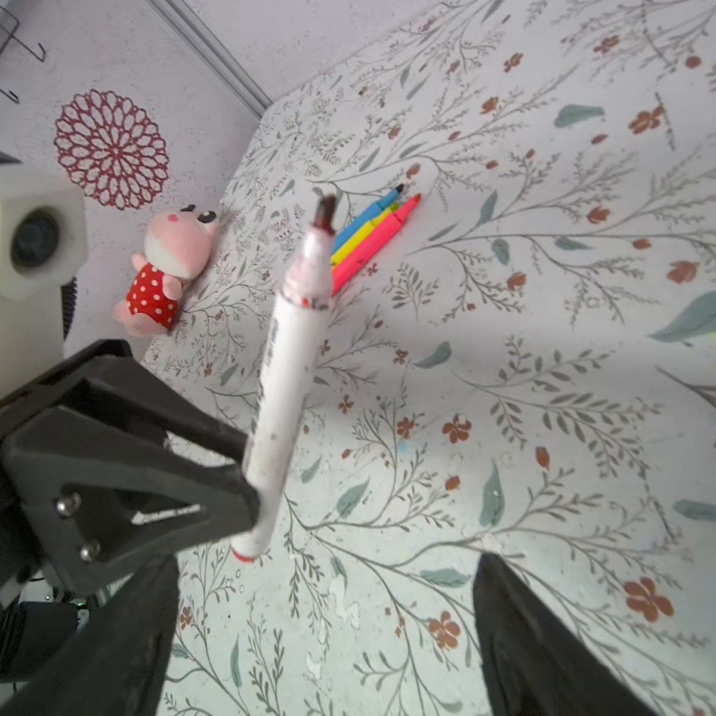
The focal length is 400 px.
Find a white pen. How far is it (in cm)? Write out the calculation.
Position in the image: (300, 321)
Edges: (260, 372), (312, 383)
Size in the image = √((312 - 260)² + (383 - 372)²) = 53 px
Actual size ≈ 1.5 cm
Depth = focal length · actual size / size in the image = 400 · 1.5 / 53 = 11.3 cm
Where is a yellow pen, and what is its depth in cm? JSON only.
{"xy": [359, 237], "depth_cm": 35.5}
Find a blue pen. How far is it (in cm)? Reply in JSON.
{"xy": [387, 200], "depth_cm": 35.1}
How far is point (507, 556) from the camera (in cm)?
19.3
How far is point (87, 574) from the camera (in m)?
0.14
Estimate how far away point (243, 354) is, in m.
0.44
